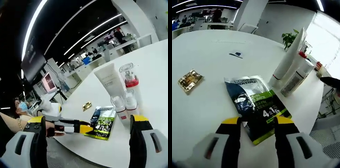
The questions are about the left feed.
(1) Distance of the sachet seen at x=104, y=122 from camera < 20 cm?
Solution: No
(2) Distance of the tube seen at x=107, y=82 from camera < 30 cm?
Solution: Yes
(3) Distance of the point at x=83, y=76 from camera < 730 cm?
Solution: Yes
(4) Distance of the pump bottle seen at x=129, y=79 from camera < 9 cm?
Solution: No
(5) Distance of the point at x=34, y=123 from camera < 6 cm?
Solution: No
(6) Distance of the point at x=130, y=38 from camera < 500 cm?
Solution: Yes
